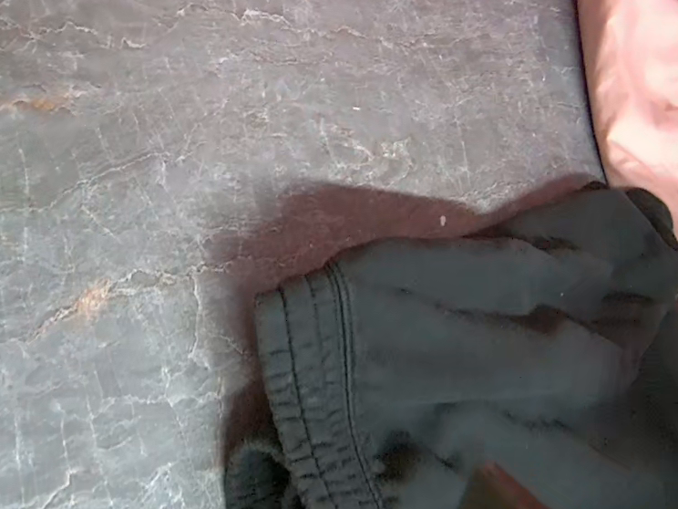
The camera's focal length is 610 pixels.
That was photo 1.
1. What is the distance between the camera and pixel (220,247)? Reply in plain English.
Close to 13.9 inches.
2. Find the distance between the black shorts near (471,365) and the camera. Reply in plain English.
15.3 inches, roughly.
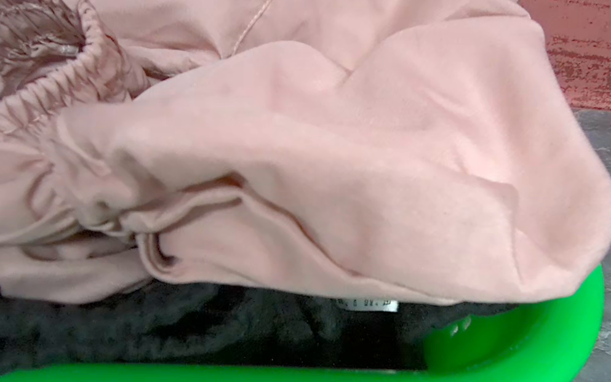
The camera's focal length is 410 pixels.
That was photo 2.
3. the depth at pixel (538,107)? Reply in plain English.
Roughly 5.3 inches from the viewpoint.
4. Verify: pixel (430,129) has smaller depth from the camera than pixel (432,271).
No.
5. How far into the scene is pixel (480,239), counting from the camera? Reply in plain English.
Pixel (480,239) sits about 3.7 inches away.
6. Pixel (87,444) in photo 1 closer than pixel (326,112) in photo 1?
Yes.
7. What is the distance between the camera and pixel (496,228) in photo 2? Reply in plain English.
The camera is 3.7 inches from pixel (496,228) in photo 2.
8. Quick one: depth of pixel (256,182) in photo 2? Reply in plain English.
Pixel (256,182) in photo 2 sits about 4.0 inches away.
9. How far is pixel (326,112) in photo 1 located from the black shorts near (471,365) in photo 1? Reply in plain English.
The distance is about 6.6 inches.
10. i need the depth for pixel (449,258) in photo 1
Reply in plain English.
Roughly 15.5 inches.
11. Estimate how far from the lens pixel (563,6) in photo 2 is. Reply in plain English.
Roughly 14.2 inches.
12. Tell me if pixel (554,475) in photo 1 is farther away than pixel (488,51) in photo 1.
No.
